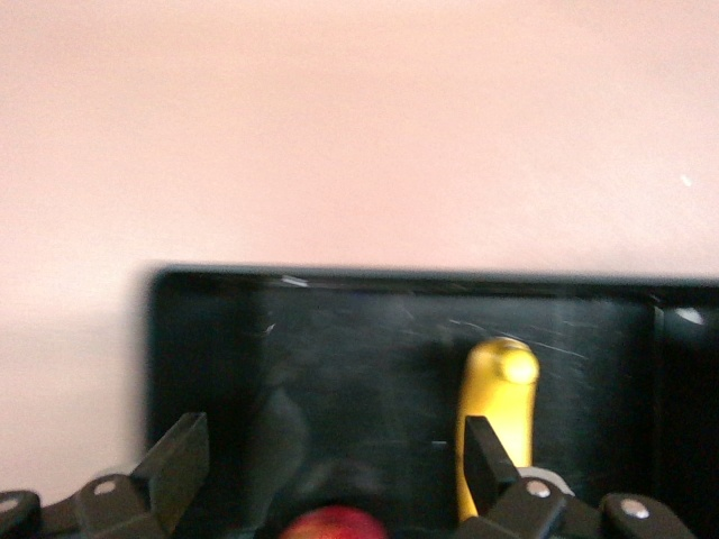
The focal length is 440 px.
3D dist the spot at pixel (111, 73) to the shallow glossy black plastic box at (371, 338) (centimetres) ... 25.4
the spot at pixel (694, 450) distance to camera (centimetres) ... 26.3
the spot at pixel (416, 213) depth (centimetres) ... 29.5
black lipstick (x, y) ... can't see any black lipstick
